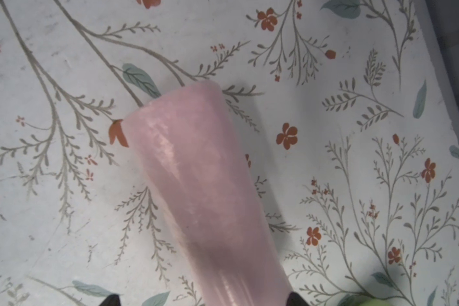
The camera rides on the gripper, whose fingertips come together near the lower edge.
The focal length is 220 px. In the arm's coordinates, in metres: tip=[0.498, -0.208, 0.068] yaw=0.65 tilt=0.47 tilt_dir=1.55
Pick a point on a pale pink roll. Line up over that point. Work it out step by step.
Pale pink roll: at (181, 134)
Spot straight below the gripper: (180, 258)
Gap right in the picture ≈ -0.007 m
Gap up in the picture ≈ 0.068 m
Picture right, in the arm's axes = (cos(yaw), sin(yaw)) = (cos(0.65), sin(0.65)) = (0.796, 0.605)
Picture up, in the arm's axes = (-sin(yaw), cos(yaw)) = (-0.605, 0.796)
Move = gap right * picture right + gap up * picture up = -0.007 * (0.796, 0.605) + 0.068 * (-0.605, 0.796) = (-0.047, 0.050) m
Target = tip + move = (0.498, -0.208) + (-0.047, 0.050) = (0.451, -0.158) m
Length of the move = sqrt((-0.047)^2 + 0.050^2) = 0.069 m
Lined up before the move (within 0.02 m)? 0.069 >= 0.02, so no
